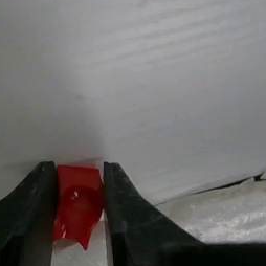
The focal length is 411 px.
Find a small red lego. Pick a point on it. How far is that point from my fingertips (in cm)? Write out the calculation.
Where the fingertips would meet: at (78, 171), depth: about 14.9 cm
Small red lego: at (78, 204), depth: about 13.7 cm
Forward = object depth - fingertip depth = 13.7 - 14.9 = -1.2 cm
Right of the fingertips: about 0.0 cm
Down from the fingertips: about 1.0 cm
Total distance = sqrt(forward^2 + right^2 + down^2) = sqrt((-1.2)^2 + 0.0^2 + 1.0^2) = 1.6 cm
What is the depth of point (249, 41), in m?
0.147
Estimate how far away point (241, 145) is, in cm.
16.7
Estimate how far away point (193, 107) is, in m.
0.154
